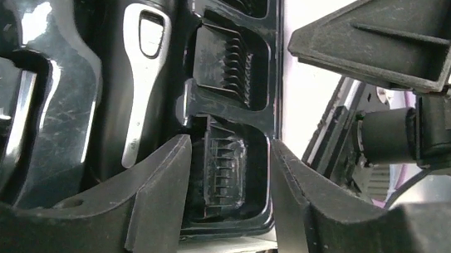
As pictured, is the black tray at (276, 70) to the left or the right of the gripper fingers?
Right
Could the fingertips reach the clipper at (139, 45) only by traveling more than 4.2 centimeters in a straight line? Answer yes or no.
Yes
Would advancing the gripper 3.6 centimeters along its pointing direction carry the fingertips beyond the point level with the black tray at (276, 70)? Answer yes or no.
No
